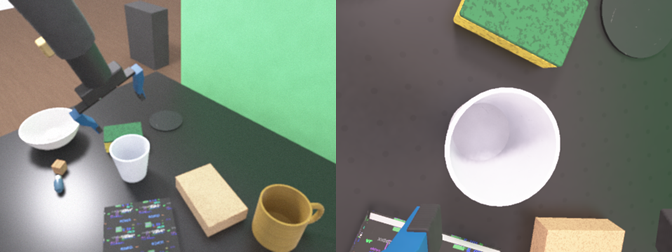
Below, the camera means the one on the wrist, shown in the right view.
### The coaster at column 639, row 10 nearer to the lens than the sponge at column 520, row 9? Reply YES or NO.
NO

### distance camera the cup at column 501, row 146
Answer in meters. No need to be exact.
0.32 m, roughly.

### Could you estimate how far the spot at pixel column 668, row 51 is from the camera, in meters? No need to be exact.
0.37 m or so.

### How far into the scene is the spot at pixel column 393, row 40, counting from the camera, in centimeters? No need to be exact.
29 cm.

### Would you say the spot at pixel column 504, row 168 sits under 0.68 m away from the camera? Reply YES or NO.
YES

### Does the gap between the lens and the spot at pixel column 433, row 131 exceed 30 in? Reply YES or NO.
NO

